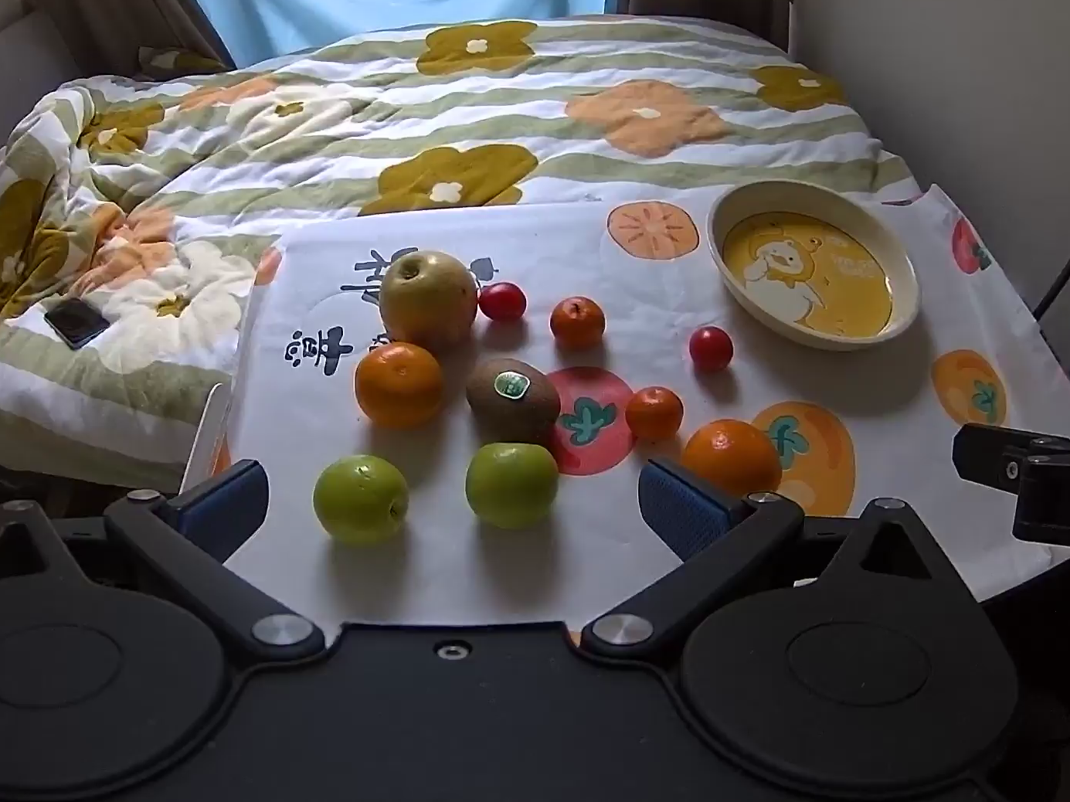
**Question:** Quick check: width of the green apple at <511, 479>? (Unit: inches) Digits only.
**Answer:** 2

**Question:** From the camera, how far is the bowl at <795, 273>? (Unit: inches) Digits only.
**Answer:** 17

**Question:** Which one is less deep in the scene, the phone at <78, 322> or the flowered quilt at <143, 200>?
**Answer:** phone

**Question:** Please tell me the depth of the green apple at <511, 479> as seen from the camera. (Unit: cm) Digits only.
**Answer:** 31

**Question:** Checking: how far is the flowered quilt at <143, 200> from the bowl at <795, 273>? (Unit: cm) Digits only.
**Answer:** 110

